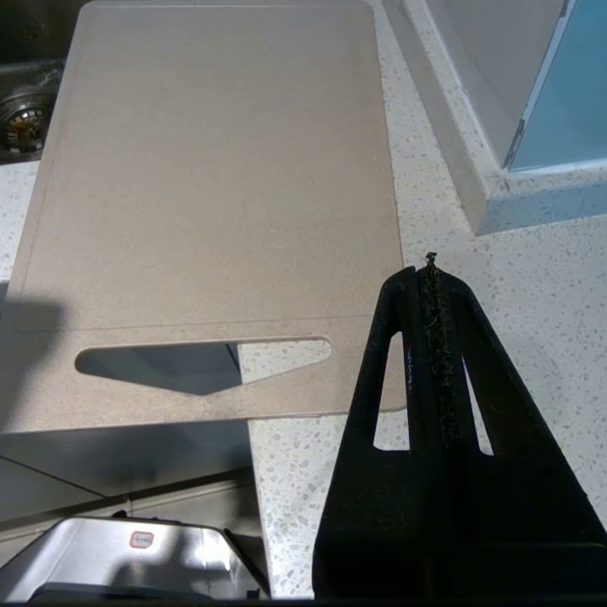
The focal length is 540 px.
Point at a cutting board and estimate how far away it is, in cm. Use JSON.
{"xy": [212, 226], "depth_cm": 37.4}
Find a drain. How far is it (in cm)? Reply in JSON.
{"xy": [17, 123], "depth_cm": 71.3}
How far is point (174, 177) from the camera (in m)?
0.391
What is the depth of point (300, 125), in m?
0.419
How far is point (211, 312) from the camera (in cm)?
34.5
